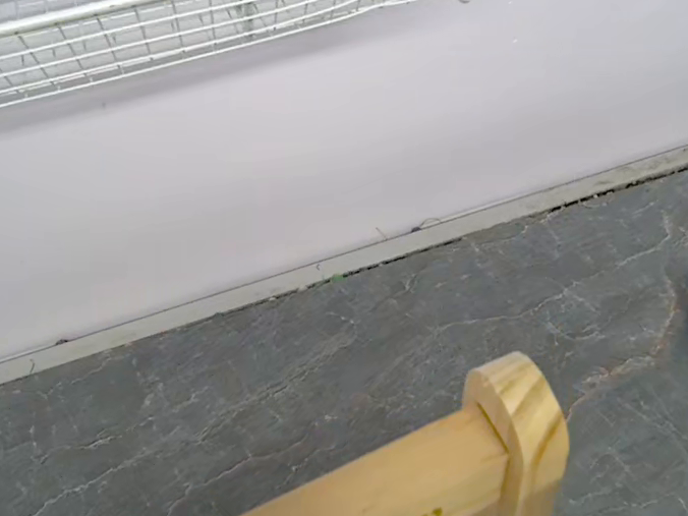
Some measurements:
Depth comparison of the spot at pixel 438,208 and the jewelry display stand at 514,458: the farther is the spot at pixel 438,208.
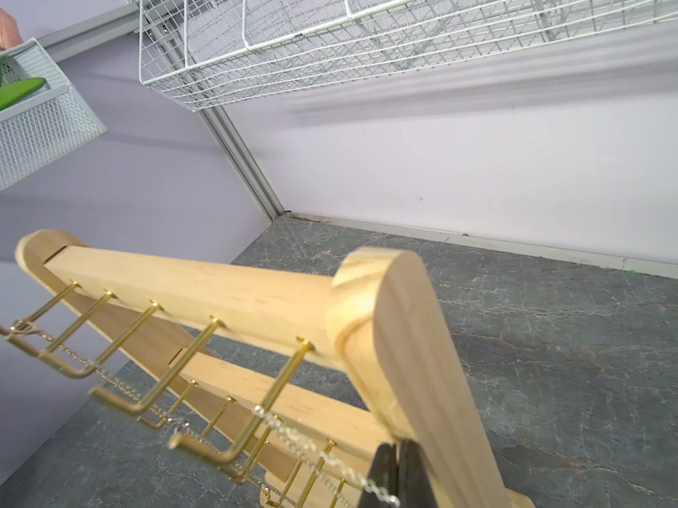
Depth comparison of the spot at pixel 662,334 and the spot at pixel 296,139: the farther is the spot at pixel 296,139.
